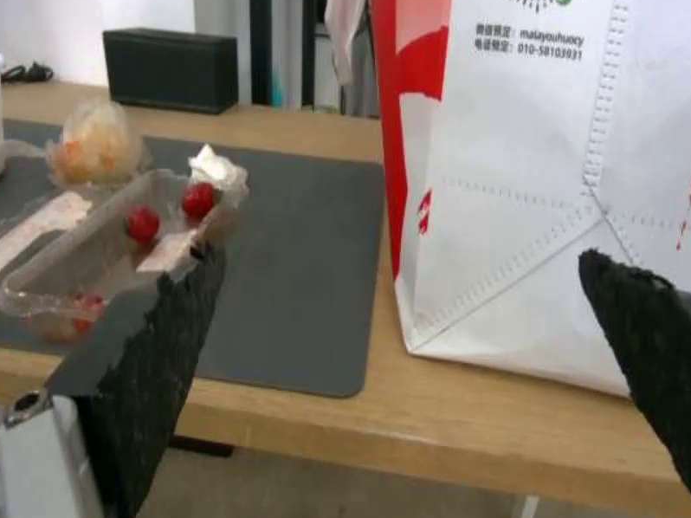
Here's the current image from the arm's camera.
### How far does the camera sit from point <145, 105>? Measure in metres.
0.790 metres.

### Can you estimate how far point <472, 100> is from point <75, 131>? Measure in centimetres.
44.6 centimetres.

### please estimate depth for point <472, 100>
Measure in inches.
9.8 inches.

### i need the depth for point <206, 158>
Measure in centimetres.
52.4 centimetres.

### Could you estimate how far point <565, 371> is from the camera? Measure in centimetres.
26.5 centimetres.

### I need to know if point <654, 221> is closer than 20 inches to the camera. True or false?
True.

